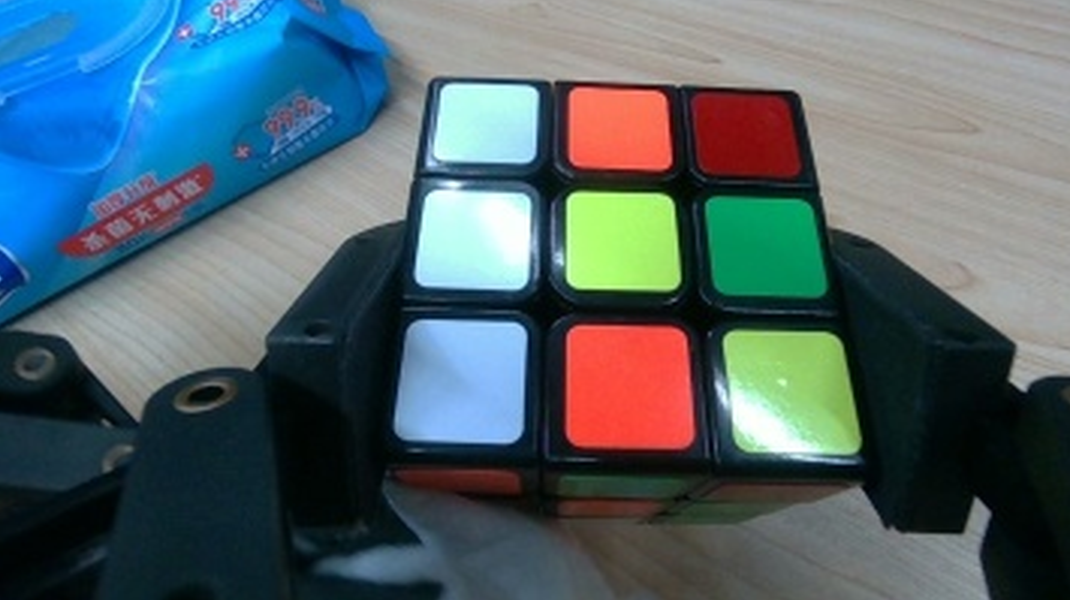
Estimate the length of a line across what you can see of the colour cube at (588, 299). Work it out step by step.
True size ~ 5.8 cm
Edges: (402, 292), (841, 310)
Size in pixels = sqrt((841 - 402)**2 + (310 - 292)**2) = 439 px
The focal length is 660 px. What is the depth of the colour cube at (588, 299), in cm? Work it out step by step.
Distance from the camera = focal length * true size / size in pixels = 660 * 5.8 / 439 = 8.7 cm
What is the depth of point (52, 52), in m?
0.248
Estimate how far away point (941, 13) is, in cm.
26.8
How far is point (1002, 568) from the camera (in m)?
0.065
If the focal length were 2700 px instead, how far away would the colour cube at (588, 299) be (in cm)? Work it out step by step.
Distance from the camera = focal length * true size / size in pixels = 2700 * 5.8 / 439 = 35.7 cm
